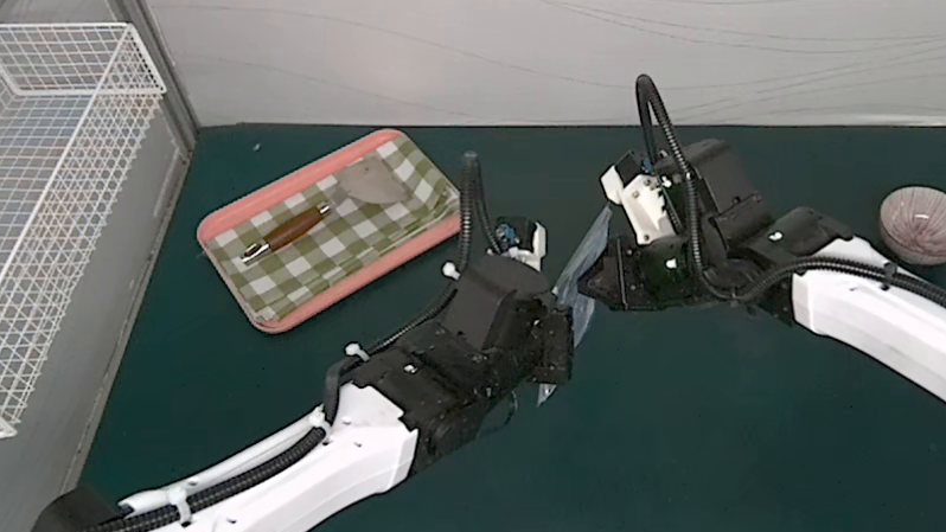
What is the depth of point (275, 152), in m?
1.22
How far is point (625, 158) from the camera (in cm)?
81.2
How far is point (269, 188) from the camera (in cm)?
115.5
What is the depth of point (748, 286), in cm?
63.5
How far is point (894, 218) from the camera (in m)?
1.10
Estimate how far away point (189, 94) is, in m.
1.21
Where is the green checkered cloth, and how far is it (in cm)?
(351, 217), 113.2 cm
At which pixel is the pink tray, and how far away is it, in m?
(287, 250), 1.092 m
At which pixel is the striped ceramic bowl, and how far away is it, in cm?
(924, 225), 111.6 cm
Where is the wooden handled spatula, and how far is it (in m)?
(369, 178), 1.157 m
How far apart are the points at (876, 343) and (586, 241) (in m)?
0.35
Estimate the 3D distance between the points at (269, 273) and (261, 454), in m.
0.60
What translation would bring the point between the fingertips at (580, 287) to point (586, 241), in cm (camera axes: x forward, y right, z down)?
1.6, 0.6, -4.5
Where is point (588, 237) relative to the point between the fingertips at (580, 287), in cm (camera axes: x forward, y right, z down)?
1.4, 0.9, -4.9
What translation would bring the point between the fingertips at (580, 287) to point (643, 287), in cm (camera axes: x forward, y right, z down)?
-9.4, 5.5, -0.8
